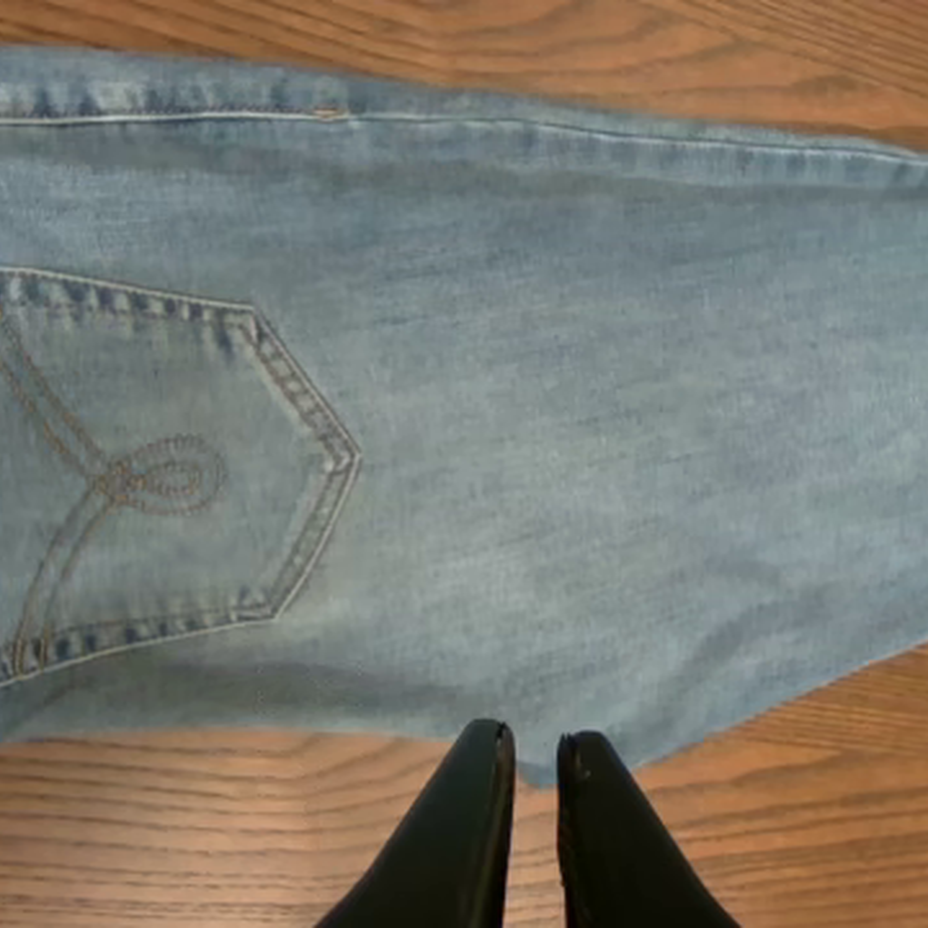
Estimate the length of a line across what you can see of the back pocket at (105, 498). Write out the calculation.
Actual size ≈ 13.0 cm
Edges: (38, 272), (148, 643)
Size in the image = sqrt((148 - 38)^2 + (643 - 272)^2) = 387 px
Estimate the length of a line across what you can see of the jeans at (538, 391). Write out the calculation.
Actual size ≈ 25.0 cm
Edges: (538, 104), (538, 748)
Size in the image = 748 - 104 = 644 px
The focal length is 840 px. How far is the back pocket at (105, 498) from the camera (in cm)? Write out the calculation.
Distance from the camera = focal length * actual size / size in the image = 840 * 13.0 / 387 = 28.2 cm
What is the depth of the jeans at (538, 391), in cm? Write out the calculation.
Distance from the camera = focal length * actual size / size in the image = 840 * 25.0 / 644 = 32.6 cm
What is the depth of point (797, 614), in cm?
35.9
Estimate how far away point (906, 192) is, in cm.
35.7
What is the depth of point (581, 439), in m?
0.327
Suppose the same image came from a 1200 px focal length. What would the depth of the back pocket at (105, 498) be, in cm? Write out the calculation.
Distance from the camera = focal length * actual size / size in the image = 1200 * 13.0 / 387 = 40.3 cm
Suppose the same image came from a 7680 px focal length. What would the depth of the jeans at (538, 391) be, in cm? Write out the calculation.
Distance from the camera = focal length * actual size / size in the image = 7680 * 25.0 / 644 = 298.1 cm
